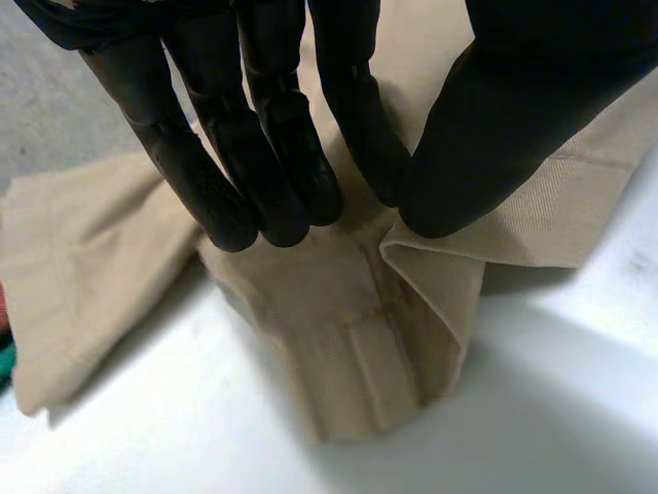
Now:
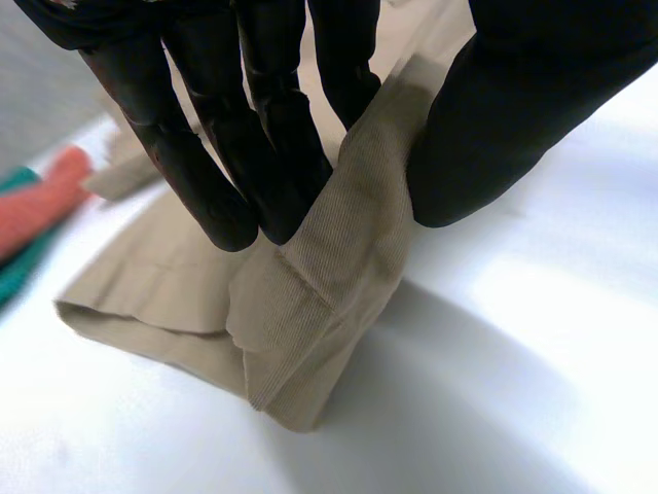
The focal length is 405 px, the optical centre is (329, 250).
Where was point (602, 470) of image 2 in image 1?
out of view
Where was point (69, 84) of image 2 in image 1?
[110, 128]
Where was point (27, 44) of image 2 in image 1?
[70, 92]
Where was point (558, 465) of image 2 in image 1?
out of view
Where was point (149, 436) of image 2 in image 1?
out of view
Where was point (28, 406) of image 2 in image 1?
out of view
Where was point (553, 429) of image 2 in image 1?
out of view
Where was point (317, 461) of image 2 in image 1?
out of view
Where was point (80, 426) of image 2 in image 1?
out of view
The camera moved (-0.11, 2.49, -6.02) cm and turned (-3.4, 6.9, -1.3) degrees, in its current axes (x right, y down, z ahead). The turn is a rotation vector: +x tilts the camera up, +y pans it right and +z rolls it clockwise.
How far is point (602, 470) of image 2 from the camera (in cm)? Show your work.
Same point in image 1: out of view, so can't triangulate
Estimated depth ≈ 12.7 cm
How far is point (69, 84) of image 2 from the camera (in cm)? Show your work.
Same point in image 1: (110, 128)
Lens distortion: small
Without the rotation = (110, 128) rotated by (3.4, -6.9, 1.3) degrees = (40, 84)
Parallax in x = 40 − 69 = -29 px
Pixels from centre = 40 − 329 = -289 px
Depth = (focal length × move right − pixels from centre × move ahead) ÷ parallax = (405 × (-0.11) − (-289) × (-6.02)) ÷ (-29) = (-44.55 − 1739.78) ÷ (-29) = -1784.33 ÷ (-29) = 61.5 cm
